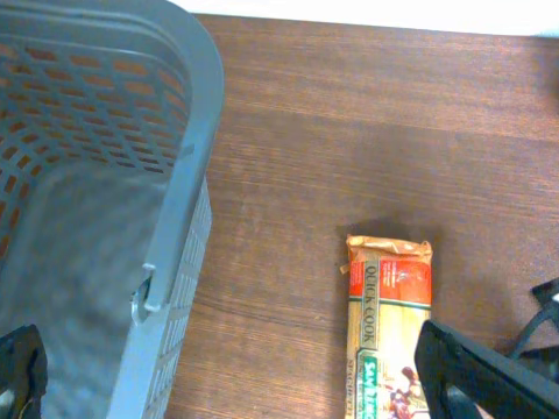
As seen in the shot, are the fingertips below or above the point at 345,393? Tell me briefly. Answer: In the shot, the fingertips are above the point at 345,393.
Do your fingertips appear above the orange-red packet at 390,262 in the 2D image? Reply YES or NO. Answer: NO.
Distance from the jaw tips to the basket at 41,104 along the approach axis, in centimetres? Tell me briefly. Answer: 29.0 centimeters.
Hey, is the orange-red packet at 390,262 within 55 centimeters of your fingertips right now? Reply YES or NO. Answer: YES
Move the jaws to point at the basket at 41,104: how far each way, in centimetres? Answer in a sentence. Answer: Move 18.0 centimeters left and 0.6 centimeters up.
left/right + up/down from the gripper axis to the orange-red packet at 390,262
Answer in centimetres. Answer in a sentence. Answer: Move the gripper 17.2 centimeters right and 15.9 centimeters down.
